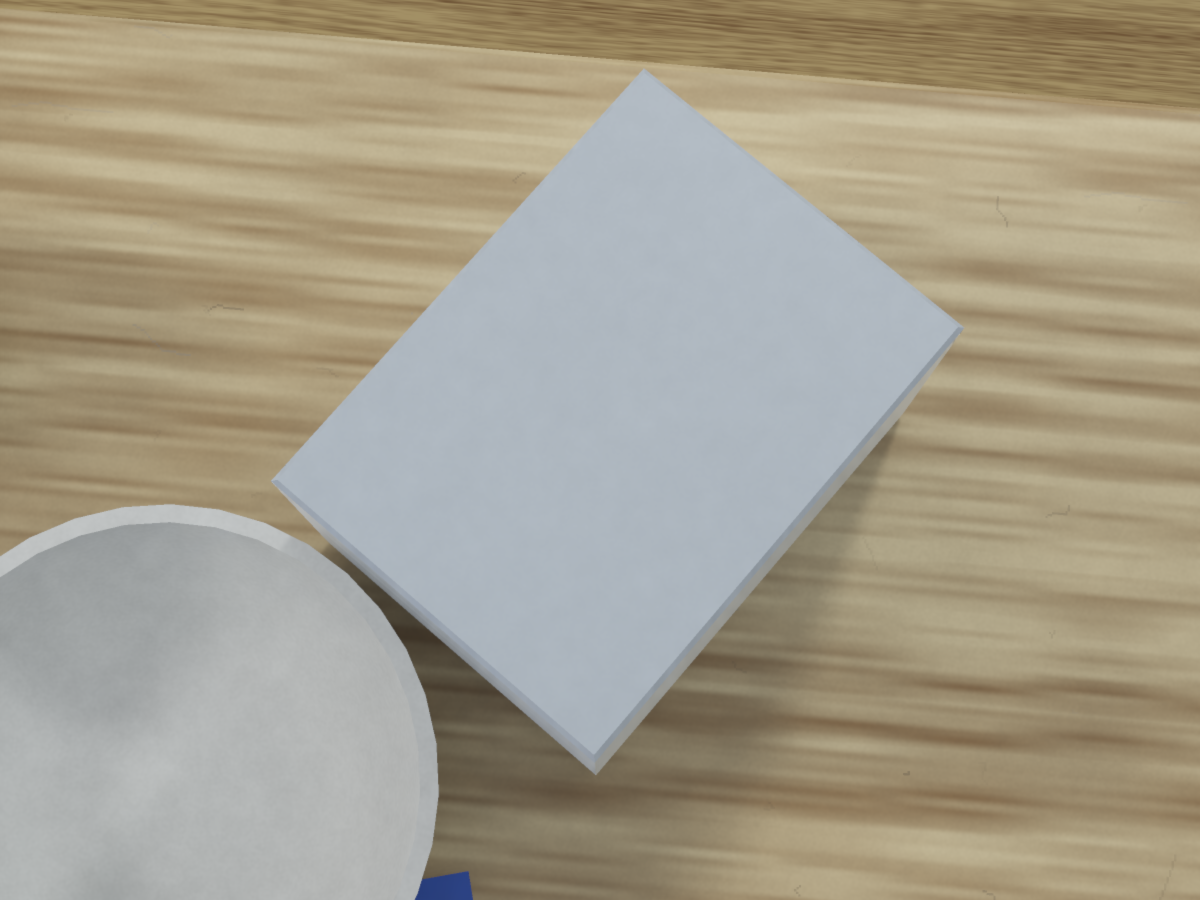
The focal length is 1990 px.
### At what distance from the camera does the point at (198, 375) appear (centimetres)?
Approximately 37 cm.

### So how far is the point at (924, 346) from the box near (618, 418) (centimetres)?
Approximately 5 cm.

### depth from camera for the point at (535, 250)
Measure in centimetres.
Approximately 30 cm.

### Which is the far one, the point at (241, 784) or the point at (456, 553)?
The point at (241, 784).

